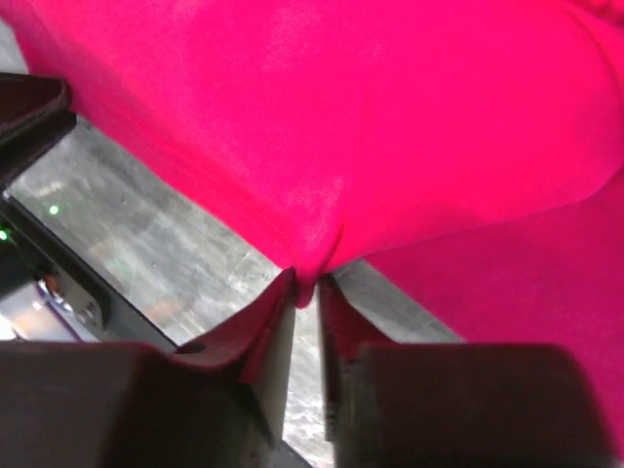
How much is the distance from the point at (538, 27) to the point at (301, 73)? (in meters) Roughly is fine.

roughly 0.05 meters

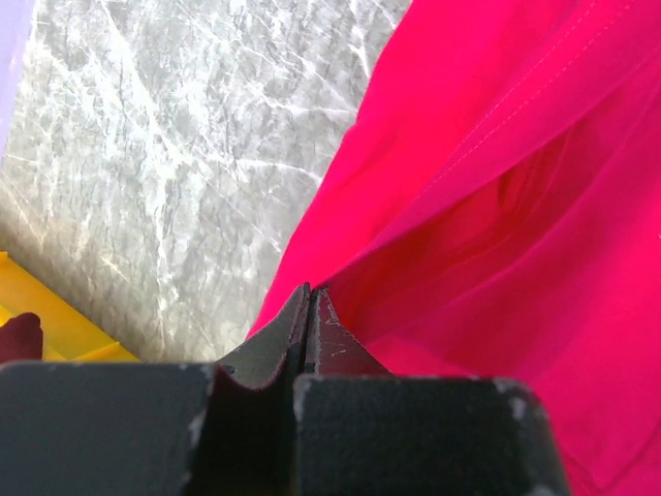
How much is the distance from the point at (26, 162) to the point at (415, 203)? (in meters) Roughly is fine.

roughly 0.30 meters

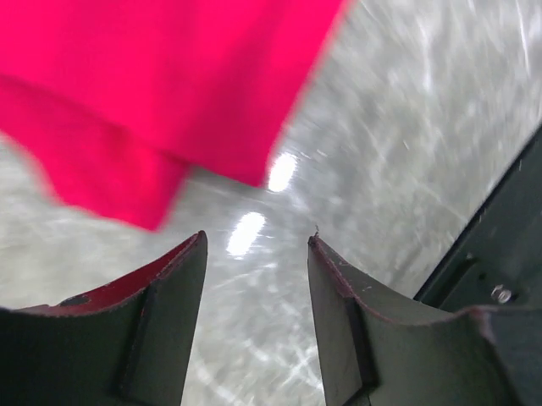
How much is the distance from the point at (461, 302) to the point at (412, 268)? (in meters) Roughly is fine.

roughly 0.05 meters

